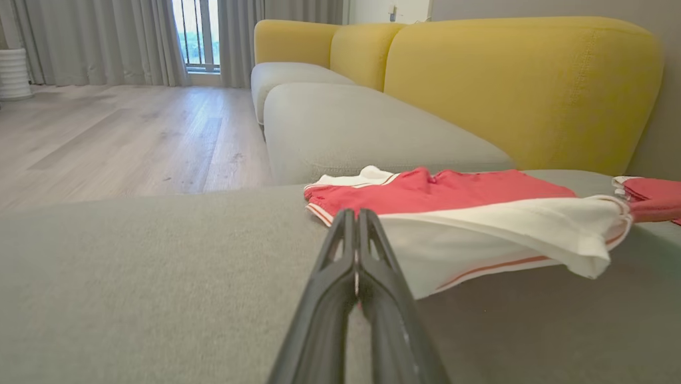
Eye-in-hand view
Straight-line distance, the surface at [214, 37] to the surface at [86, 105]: 148.8 cm.
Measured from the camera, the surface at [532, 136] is 78.8 cm away.
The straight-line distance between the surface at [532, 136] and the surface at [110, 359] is 89.0 cm.
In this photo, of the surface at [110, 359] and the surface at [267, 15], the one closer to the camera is the surface at [110, 359].
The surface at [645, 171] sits 79.1 cm from the camera.
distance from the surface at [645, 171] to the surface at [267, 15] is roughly 338.3 cm
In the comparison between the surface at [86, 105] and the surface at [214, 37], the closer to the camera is the surface at [86, 105].
